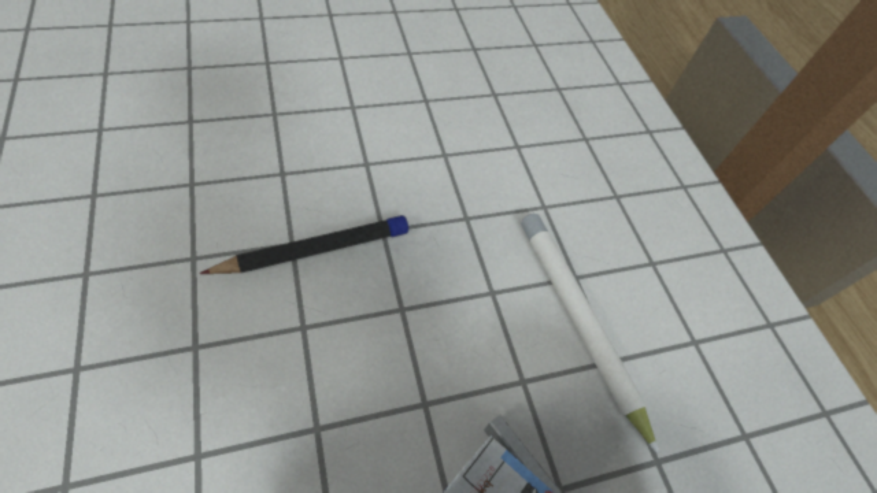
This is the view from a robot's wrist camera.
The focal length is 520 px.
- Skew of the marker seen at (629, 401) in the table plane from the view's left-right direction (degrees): 69
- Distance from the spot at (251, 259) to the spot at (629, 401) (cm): 19.5
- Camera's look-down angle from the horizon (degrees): 57
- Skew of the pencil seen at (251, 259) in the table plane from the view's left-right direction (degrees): 21
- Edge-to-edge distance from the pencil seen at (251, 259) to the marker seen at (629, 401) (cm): 6.5
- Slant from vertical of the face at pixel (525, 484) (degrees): 90
